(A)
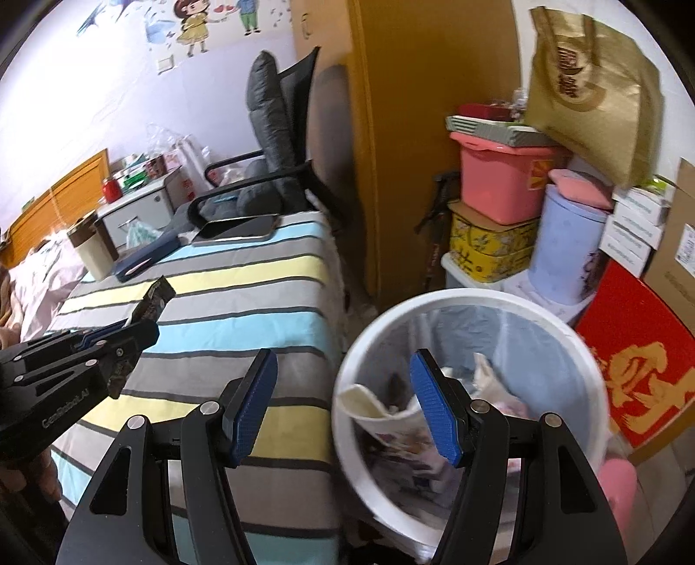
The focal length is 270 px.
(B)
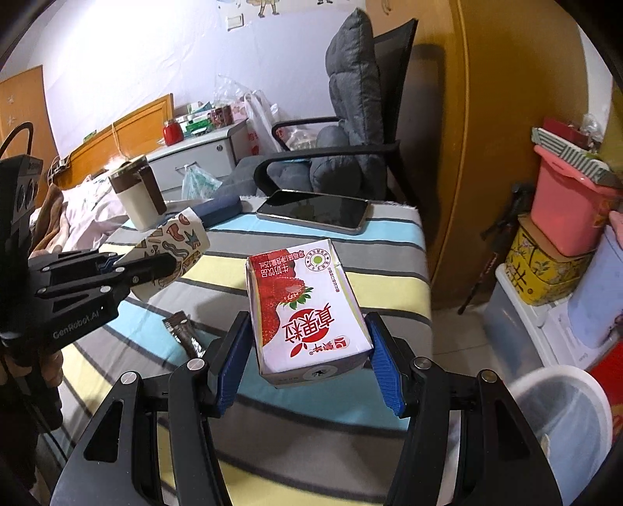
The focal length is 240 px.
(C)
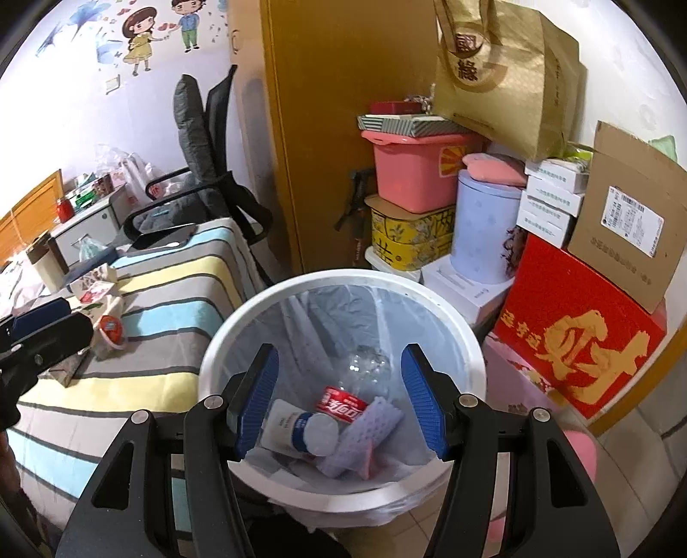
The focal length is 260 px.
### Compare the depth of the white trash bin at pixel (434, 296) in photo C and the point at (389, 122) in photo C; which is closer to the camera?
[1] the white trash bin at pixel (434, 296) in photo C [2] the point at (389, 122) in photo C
1

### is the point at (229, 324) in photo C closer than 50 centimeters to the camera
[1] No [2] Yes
2

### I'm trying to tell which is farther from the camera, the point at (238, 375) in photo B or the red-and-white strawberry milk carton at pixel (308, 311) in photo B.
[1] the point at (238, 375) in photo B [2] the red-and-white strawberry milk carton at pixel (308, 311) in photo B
2

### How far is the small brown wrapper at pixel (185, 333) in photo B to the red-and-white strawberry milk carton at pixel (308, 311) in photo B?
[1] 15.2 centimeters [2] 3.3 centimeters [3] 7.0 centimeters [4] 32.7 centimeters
1

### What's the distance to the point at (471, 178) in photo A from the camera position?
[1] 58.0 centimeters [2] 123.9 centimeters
1

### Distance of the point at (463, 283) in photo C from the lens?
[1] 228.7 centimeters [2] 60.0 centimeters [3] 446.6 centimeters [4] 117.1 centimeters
2

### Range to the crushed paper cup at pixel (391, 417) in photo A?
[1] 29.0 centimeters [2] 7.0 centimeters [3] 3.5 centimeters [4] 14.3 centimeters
4

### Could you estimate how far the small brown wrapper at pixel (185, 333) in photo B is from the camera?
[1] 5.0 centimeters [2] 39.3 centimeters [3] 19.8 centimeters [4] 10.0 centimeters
3

